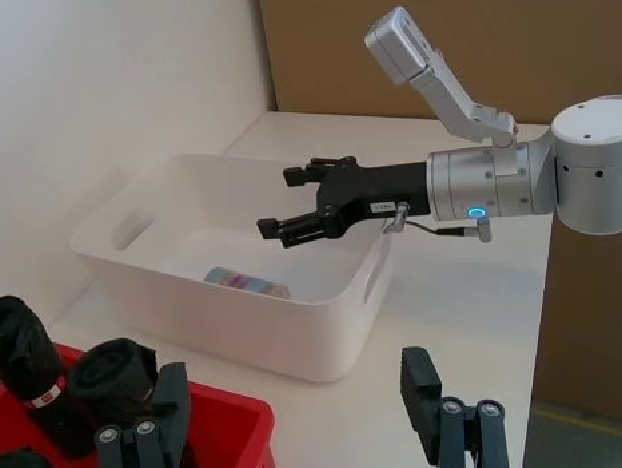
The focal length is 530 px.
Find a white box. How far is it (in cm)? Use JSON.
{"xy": [183, 221], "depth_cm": 67.3}
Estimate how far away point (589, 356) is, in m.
1.00
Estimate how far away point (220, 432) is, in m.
0.42
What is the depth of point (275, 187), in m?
0.61
